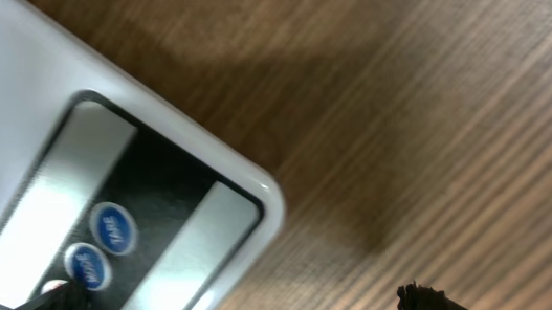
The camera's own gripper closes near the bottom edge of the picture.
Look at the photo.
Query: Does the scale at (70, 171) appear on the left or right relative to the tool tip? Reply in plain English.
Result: Pretty sure it's left.
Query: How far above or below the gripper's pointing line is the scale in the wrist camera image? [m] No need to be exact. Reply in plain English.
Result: Jog 0.04 metres up.
